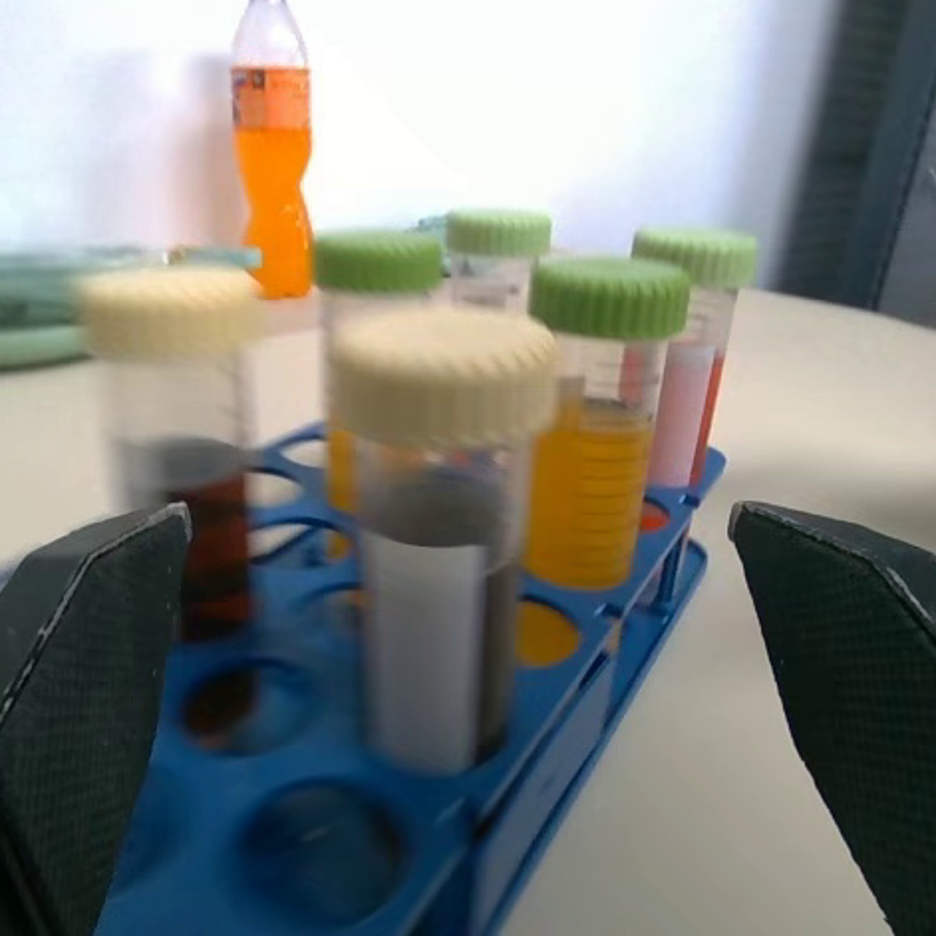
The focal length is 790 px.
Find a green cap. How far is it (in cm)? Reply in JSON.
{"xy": [589, 295], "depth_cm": 16.9}
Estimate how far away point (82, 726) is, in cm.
7.0
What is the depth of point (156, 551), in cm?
9.0
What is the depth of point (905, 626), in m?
0.07
